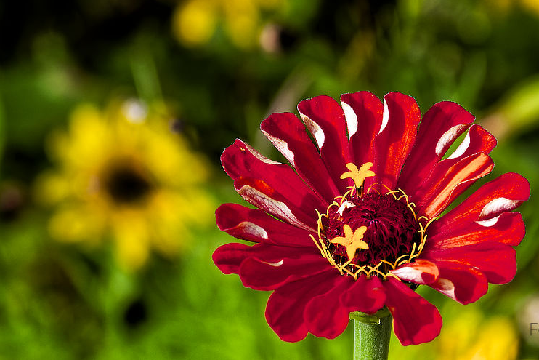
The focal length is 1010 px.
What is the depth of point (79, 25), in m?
0.485
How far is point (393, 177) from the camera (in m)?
0.213
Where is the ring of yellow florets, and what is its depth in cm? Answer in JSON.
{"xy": [358, 234], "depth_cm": 19.7}
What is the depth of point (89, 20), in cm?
48.6
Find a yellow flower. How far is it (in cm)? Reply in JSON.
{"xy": [123, 183], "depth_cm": 39.8}
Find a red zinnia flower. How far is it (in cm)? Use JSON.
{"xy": [369, 214], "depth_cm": 20.8}
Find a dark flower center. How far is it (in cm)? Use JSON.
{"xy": [378, 230], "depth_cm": 20.5}
